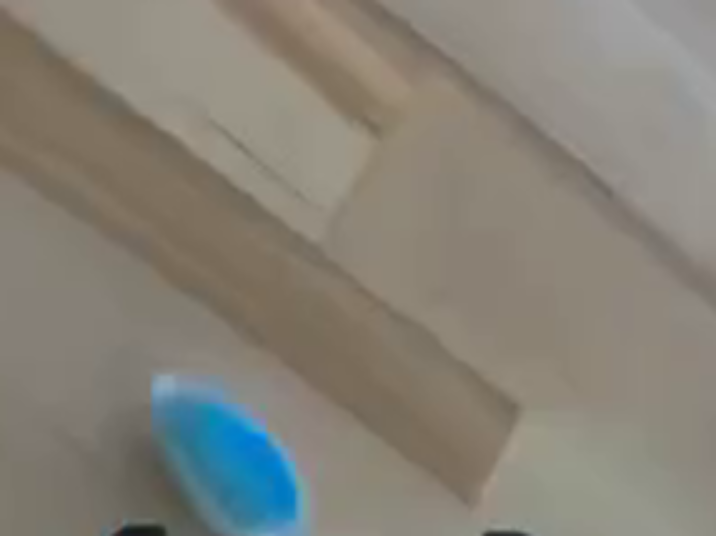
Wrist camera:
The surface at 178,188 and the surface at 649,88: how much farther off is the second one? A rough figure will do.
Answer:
Depth difference is 0.05 m.
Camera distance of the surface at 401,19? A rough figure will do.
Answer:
Somewhere near 0.23 m.
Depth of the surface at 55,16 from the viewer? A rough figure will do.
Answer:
It's roughly 0.20 m from the lens.
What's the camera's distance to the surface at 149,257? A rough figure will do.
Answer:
0.20 m or so.
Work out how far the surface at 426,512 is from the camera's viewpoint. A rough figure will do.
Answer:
Close to 0.22 m.
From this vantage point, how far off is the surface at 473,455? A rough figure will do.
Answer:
Depth: 0.22 m.
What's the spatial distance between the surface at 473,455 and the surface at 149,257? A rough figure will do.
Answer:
Estimated: 0.07 m.
